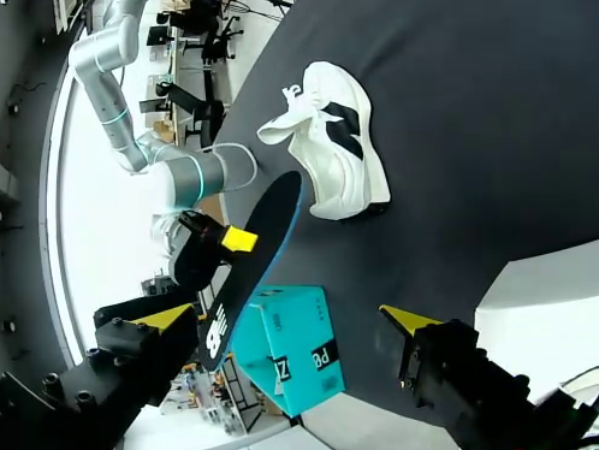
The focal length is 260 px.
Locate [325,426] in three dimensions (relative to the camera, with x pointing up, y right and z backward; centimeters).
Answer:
(-225.5, 31.9, -217.2)

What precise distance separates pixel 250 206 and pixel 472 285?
70.9 cm

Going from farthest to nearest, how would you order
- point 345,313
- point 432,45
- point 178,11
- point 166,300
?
point 178,11, point 166,300, point 345,313, point 432,45

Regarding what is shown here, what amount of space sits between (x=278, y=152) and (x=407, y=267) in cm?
43.8

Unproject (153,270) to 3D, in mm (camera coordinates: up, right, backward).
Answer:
(-586, -1823, -2782)

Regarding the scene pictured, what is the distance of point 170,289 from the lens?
8.067 ft

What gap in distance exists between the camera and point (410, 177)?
33.9cm

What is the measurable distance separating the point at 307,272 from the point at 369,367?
273 millimetres

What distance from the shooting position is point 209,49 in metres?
2.628

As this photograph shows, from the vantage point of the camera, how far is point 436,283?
32.4cm

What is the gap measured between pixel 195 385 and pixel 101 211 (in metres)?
2.614

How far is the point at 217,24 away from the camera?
2.414m

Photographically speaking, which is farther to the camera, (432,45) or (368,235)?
(368,235)

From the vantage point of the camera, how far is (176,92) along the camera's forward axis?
2.177 metres

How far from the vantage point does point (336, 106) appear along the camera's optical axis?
361 mm

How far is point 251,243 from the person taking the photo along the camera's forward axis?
11.48 inches

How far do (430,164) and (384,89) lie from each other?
0.460ft

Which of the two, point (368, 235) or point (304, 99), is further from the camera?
point (368, 235)

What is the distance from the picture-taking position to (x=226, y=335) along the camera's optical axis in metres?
0.237

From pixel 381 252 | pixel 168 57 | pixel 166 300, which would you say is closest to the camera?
pixel 381 252

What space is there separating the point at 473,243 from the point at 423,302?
0.124 meters

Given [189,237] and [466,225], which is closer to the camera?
[466,225]

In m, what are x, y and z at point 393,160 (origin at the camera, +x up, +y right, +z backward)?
(0.096, 0.144, -0.359)
